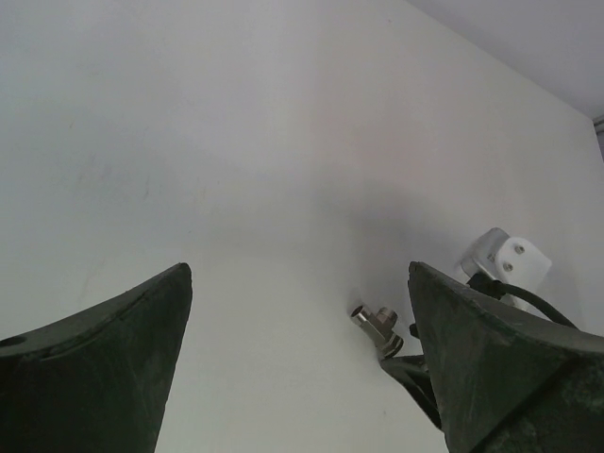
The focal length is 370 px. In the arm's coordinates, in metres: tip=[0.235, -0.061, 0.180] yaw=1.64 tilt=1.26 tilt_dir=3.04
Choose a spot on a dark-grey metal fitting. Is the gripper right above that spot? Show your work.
Dark-grey metal fitting: pixel (378, 325)
Spot straight below the gripper: (202, 315)
Error right in the picture ≈ 0.166 m
Error up in the picture ≈ -0.003 m
Picture right, in the arm's axes = (cos(yaw), sin(yaw)) = (cos(1.64), sin(1.64)) = (-0.069, 0.998)
Picture up, in the arm's axes = (-sin(yaw), cos(yaw)) = (-0.998, -0.069)
Move = error right · picture right + error up · picture up = 0.166 · (-0.069, 0.998) + (-0.003) · (-0.998, -0.069) = (-0.008, 0.166) m
New position = tip + move = (0.235, -0.061) + (-0.008, 0.166) = (0.227, 0.105) m
Distance to move = √((-0.008)² + 0.166²) = 0.166 m
Lined up (within 0.02 m)? 0.166 ≥ 0.02, so no
